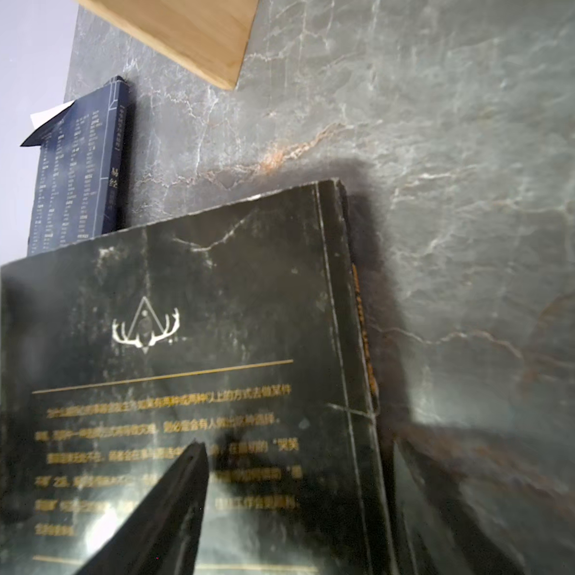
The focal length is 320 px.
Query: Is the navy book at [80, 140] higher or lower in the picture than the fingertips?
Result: In the picture, the navy book at [80, 140] appears higher than the fingertips.
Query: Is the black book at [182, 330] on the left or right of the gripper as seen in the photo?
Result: Left!
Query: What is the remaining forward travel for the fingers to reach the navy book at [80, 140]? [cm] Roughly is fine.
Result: 22 cm in the pointing direction.
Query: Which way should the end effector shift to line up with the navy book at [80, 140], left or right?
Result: For the navy book at [80, 140], it's left.
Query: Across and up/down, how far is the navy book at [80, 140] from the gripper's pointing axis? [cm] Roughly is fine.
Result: Go 17 cm to the left and 6 cm up.
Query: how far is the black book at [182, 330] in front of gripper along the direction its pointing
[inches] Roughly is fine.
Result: The black book at [182, 330]: 1 in.
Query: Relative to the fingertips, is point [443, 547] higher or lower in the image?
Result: Point [443, 547] is lower in the image.
